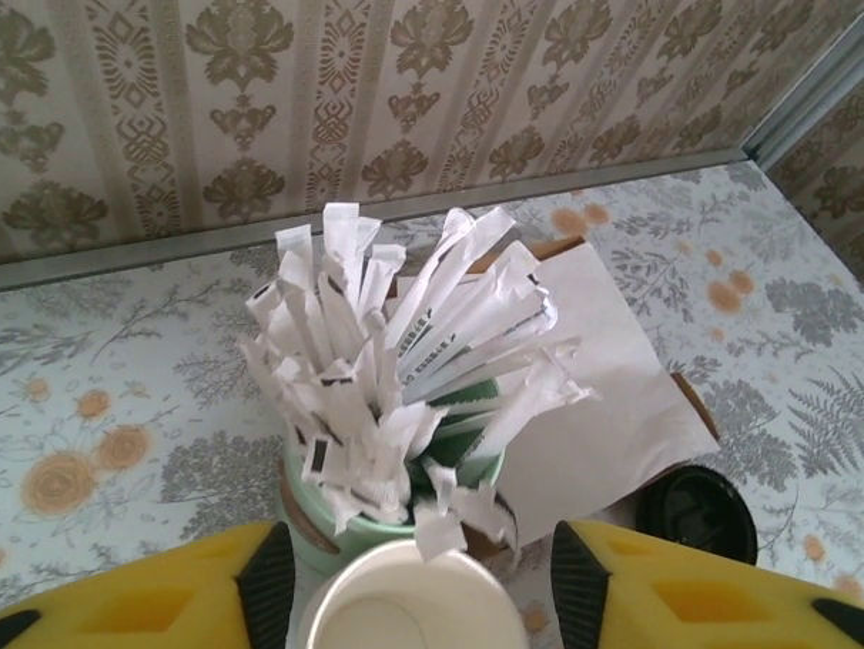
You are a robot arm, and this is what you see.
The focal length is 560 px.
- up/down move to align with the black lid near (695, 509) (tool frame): down by 23 centimeters
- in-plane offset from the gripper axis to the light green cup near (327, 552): left by 5 centimeters / down by 16 centimeters
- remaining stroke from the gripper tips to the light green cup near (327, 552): 15 centimeters
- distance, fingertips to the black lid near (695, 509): 41 centimeters
